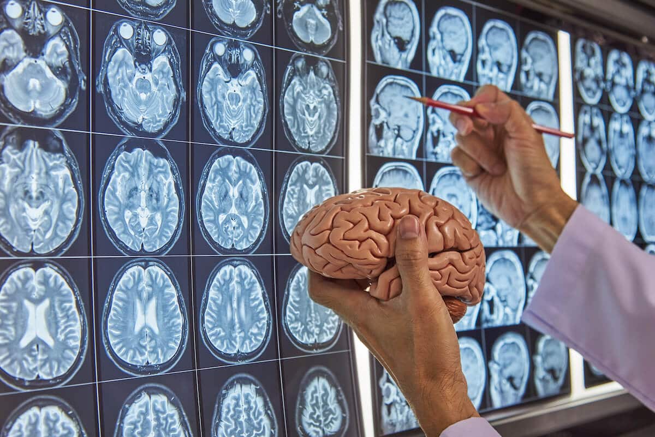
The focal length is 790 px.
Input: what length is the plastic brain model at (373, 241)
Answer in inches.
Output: Approximately 5.6 inches
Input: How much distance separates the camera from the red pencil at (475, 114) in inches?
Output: Approximately 31.0 inches
